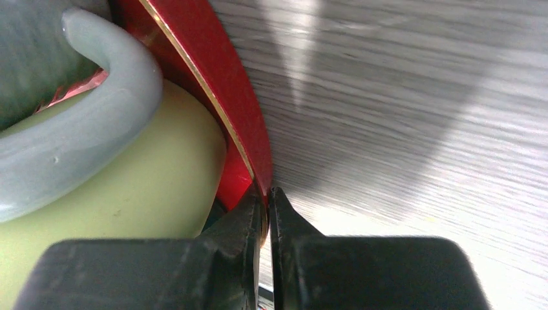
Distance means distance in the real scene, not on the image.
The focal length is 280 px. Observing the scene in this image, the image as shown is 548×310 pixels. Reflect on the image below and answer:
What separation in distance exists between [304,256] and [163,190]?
2.69 inches

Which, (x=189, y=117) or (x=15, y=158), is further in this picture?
(x=189, y=117)

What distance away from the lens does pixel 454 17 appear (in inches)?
2.47

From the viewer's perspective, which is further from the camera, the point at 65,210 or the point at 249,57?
the point at 249,57

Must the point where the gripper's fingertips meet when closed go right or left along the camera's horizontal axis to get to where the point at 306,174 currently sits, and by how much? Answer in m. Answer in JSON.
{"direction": "right", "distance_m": 0.020}

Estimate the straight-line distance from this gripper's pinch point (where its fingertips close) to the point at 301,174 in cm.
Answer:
2.6

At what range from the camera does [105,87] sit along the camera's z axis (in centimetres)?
7.8

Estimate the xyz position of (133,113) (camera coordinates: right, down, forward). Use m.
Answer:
(-0.039, -0.013, 0.080)

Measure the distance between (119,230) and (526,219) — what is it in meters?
0.135

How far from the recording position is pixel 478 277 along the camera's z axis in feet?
0.103

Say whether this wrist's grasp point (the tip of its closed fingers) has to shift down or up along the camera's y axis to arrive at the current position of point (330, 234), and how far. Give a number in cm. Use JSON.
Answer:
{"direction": "down", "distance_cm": 2.7}

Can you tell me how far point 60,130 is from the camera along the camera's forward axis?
0.069 m

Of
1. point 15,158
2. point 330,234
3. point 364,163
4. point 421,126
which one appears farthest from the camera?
point 330,234

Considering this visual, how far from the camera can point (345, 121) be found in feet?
0.323

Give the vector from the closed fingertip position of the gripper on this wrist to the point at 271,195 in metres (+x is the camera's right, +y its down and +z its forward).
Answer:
(0.003, -0.001, -0.021)

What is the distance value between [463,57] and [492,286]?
4.99 inches

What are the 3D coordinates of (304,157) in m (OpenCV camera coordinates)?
(0.015, -0.001, 0.122)

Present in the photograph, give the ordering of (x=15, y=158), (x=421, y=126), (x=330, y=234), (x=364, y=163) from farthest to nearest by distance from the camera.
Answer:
(x=330, y=234)
(x=364, y=163)
(x=421, y=126)
(x=15, y=158)

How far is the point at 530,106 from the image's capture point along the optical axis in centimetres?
7.0

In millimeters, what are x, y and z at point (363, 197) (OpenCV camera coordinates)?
(42, 17, 125)

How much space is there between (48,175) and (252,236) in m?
0.054

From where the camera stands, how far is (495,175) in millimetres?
89

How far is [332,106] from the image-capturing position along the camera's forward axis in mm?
96

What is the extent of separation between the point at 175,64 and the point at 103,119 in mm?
44

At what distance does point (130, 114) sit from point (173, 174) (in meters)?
0.025

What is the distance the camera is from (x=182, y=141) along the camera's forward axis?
0.329 ft

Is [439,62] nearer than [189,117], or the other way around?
[439,62]
